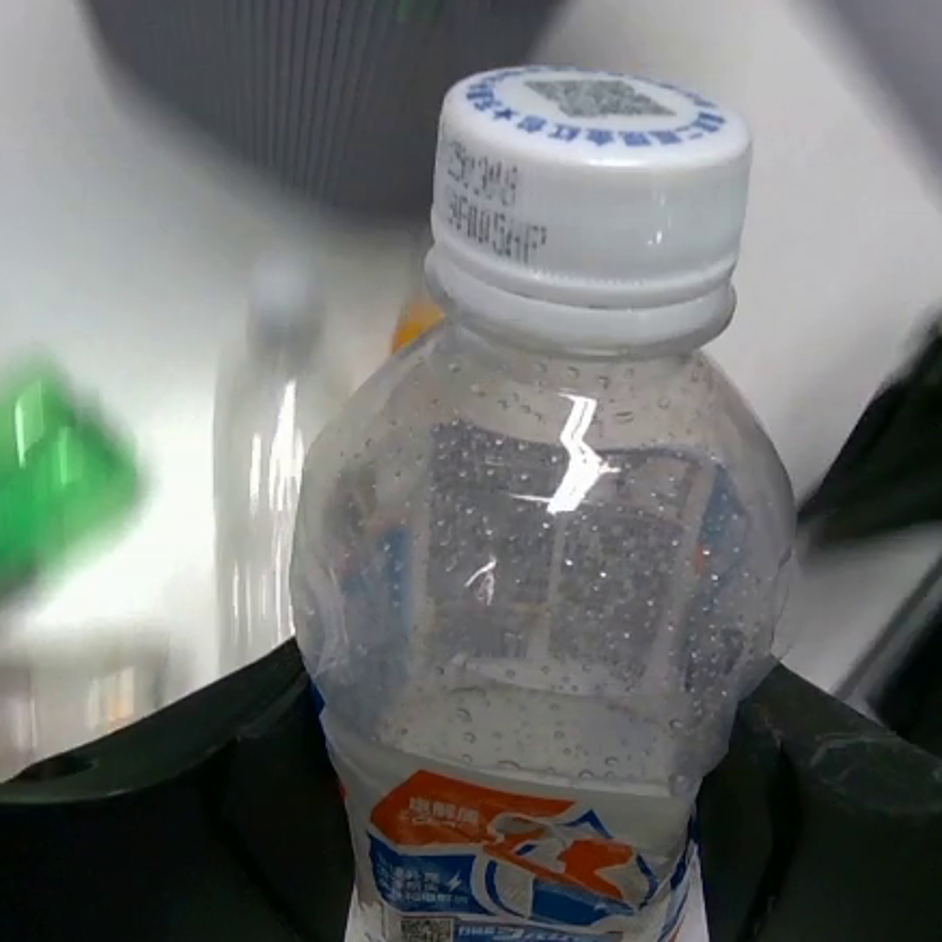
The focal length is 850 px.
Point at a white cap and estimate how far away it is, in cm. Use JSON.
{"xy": [589, 188], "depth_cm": 7.5}
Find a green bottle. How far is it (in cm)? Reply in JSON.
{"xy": [29, 473], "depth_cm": 34.9}
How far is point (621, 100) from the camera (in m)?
0.086
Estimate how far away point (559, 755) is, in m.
0.088
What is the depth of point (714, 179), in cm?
7.8
